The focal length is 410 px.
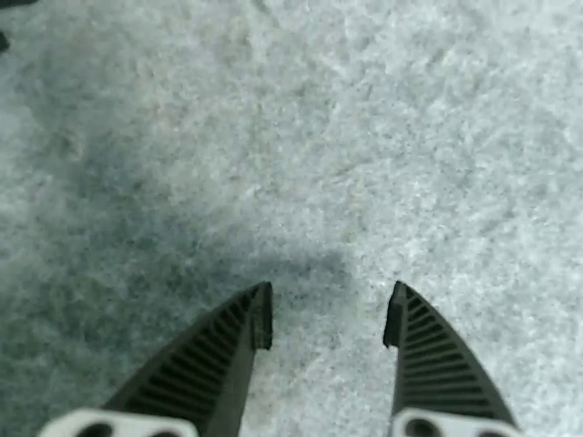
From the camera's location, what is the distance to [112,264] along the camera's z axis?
13.6 cm

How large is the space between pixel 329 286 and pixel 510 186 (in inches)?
3.07

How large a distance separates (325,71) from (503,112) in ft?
0.232

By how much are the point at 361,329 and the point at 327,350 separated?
1.3 centimetres

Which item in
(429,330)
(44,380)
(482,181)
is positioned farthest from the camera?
(482,181)

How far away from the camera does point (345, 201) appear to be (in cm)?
14.7

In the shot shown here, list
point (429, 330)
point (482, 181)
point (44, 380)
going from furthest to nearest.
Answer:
1. point (482, 181)
2. point (44, 380)
3. point (429, 330)

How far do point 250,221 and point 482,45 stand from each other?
11.7cm

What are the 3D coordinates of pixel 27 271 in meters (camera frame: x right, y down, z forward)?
(-0.089, 0.017, 0.133)

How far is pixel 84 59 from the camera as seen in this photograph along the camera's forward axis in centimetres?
15.0

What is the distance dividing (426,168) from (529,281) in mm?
54

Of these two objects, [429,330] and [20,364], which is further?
[20,364]

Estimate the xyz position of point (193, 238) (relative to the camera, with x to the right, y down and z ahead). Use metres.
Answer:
(-0.037, 0.007, 0.140)

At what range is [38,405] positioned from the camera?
126 mm

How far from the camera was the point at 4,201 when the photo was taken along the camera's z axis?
5.40 inches

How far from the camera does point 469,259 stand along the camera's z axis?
0.482ft

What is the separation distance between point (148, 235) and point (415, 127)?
0.342 ft

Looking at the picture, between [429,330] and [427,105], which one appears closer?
[429,330]

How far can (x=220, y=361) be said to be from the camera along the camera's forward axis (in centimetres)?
9.5

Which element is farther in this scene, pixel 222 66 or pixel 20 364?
pixel 222 66

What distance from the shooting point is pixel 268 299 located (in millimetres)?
119

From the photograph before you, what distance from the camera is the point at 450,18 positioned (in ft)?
0.548

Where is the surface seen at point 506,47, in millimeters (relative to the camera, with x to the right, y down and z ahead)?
(82, -69, 166)
